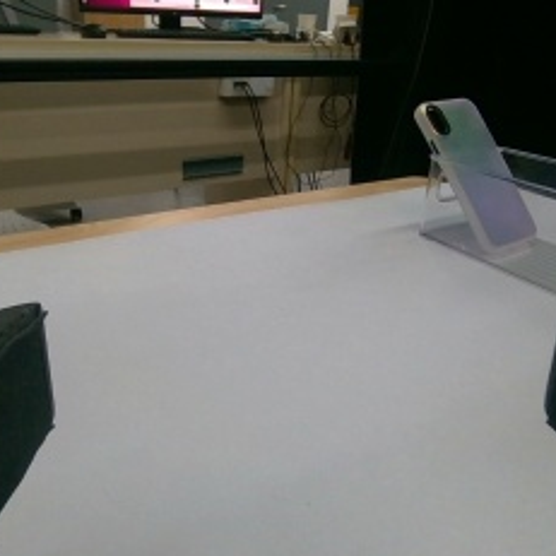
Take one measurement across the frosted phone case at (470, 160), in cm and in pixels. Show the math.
Physical size ≈ 14.7 cm
Edges: (439, 101), (516, 248)
Size in the image = sqrt((516 - 439)^2 + (248 - 101)^2) = 166 px
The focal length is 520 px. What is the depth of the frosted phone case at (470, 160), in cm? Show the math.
Depth = focal length * physical size / size in the image = 520 * 14.7 / 166 = 46.0 cm
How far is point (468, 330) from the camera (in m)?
0.33
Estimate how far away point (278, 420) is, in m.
0.25
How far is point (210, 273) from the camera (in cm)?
39.5
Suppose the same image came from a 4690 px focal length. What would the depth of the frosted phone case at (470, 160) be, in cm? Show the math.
Depth = focal length * physical size / size in the image = 4690 * 14.7 / 166 = 415.3 cm
